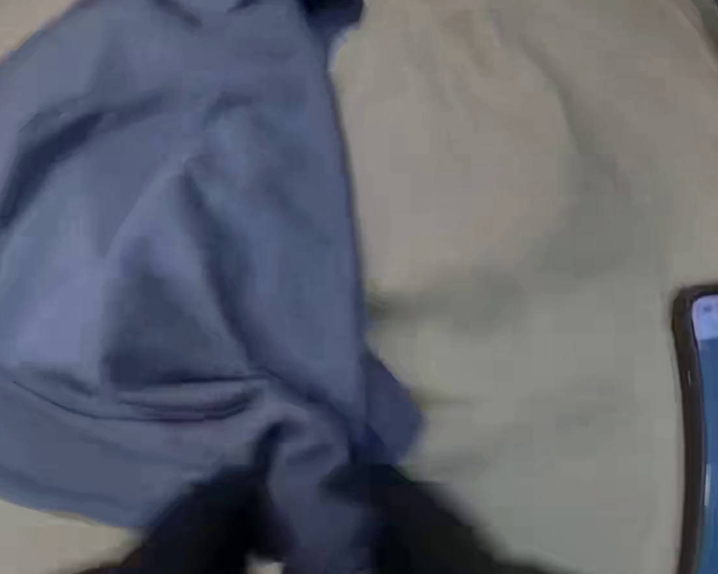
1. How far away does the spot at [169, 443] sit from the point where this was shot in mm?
107 millimetres
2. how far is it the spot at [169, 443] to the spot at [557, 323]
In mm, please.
148 millimetres
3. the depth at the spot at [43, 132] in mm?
125 millimetres
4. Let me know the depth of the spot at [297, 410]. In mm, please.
109 millimetres
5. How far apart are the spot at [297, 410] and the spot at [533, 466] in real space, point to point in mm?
89 millimetres
